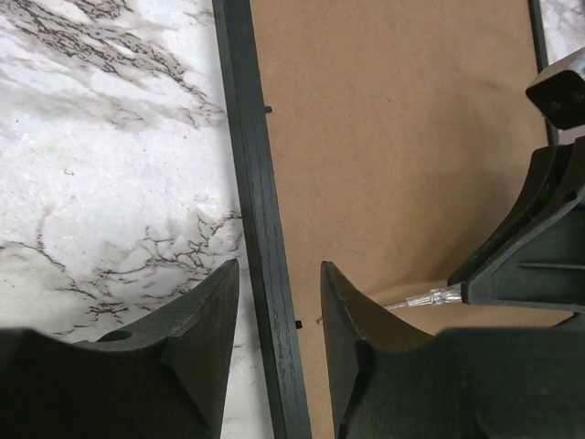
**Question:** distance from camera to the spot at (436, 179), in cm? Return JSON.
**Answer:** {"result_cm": 25.6}

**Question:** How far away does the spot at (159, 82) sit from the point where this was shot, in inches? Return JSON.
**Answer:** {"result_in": 6.8}

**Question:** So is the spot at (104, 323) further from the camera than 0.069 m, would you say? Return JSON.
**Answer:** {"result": true}

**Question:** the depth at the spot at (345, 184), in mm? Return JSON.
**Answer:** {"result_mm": 213}

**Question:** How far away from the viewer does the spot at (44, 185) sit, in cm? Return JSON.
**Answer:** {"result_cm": 14.6}

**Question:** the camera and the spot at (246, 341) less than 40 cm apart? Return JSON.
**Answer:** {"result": true}

